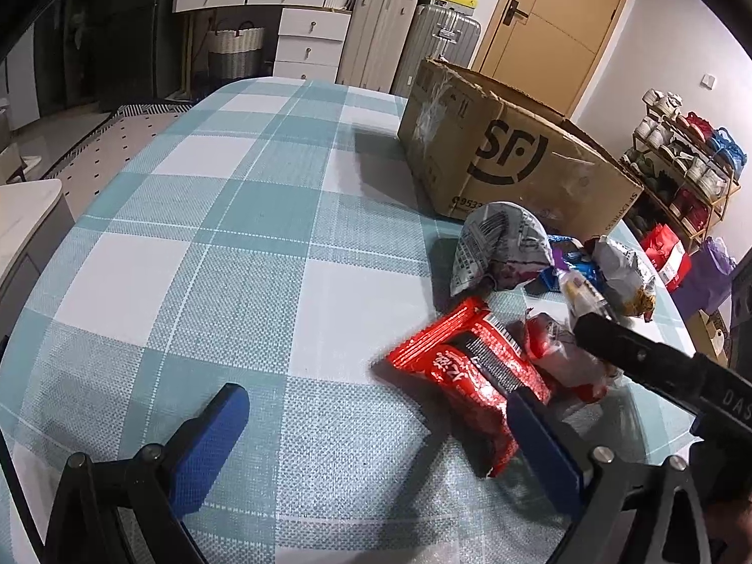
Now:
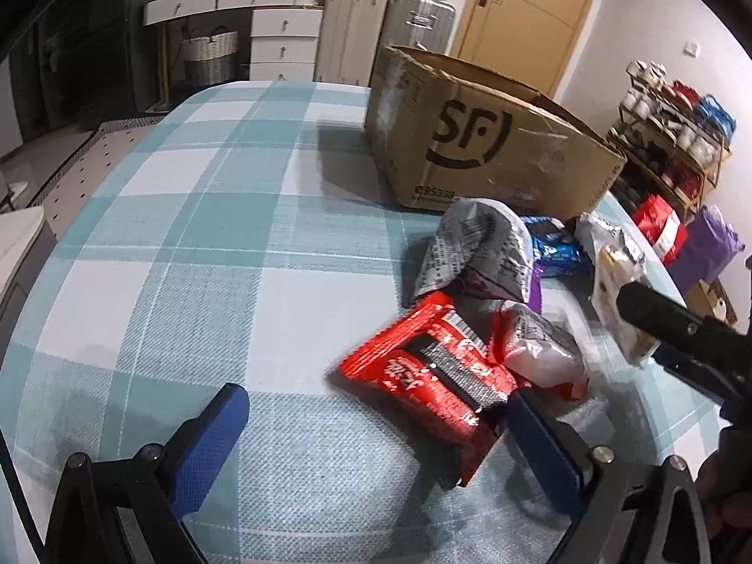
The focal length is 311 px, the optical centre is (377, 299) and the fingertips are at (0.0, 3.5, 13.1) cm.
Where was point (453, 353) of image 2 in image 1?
[493, 350]
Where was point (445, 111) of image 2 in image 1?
[490, 129]
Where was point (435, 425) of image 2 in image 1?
[475, 416]
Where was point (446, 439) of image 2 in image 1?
[483, 431]
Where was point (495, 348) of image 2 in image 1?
[531, 347]
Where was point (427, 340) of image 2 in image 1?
[471, 337]
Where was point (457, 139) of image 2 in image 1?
[497, 156]
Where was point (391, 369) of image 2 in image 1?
[439, 361]
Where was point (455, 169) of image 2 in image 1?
[491, 184]
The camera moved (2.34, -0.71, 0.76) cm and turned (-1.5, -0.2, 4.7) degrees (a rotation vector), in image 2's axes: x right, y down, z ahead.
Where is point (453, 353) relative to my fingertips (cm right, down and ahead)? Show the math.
Same point in image 1: (493, 350)
Lens distortion: too large to triangulate
Estimated depth: about 13.1 cm
Right of the camera: about 3.4 cm
Down from the camera: about 2.4 cm
From the fingertips = (right, down, depth) - fingertips = (3.4, 2.4, 13.1) - (0.0, 3.5, 13.1) = (3.4, -1.1, 0.0) cm
Between the fingers? maybe
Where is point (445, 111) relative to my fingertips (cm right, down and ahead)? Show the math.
Same point in image 1: (490, 129)
Lens distortion: too large to triangulate
Estimated depth: about 16.3 cm
Right of the camera: about 4.3 cm
Down from the camera: about -11.6 cm
From the fingertips = (right, down, depth) - fingertips = (4.3, -11.6, 16.3) - (0.0, 3.5, 13.1) = (4.3, -15.1, 3.2) cm
Between the fingers? no
